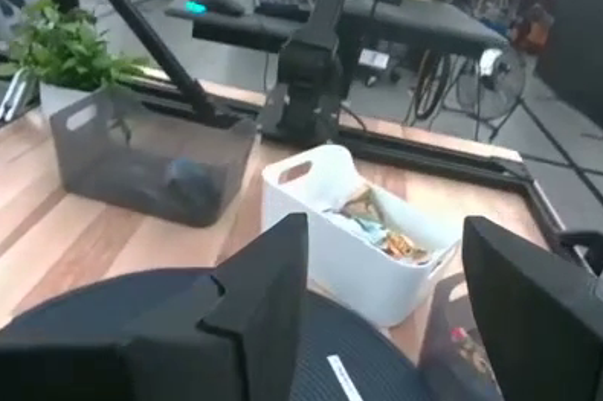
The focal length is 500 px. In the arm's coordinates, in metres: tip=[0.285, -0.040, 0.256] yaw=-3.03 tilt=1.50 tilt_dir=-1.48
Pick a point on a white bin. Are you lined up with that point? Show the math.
White bin: at (380, 287)
Going straight down, the gripper lands: below the picture
Offset right in the picture ≈ 0.085 m
Offset up in the picture ≈ 0.258 m
Picture right, in the arm's axes = (cos(yaw), sin(yaw)) = (cos(-3.03), sin(-3.03)) = (-0.994, -0.111)
Picture up, in the arm's axes = (-sin(yaw), cos(yaw)) = (0.111, -0.994)
Move = offset right * picture right + offset up * picture up = 0.085 * (-0.994, -0.111) + 0.258 * (0.111, -0.994) = (-0.056, -0.266) m
Target = tip + move = (0.285, -0.040) + (-0.056, -0.266) = (0.229, -0.306) m
Distance to move = sqrt((-0.056)^2 + (-0.266)^2) = 0.272 m
Lined up (within 0.02 m)? 0.272 >= 0.02, so no
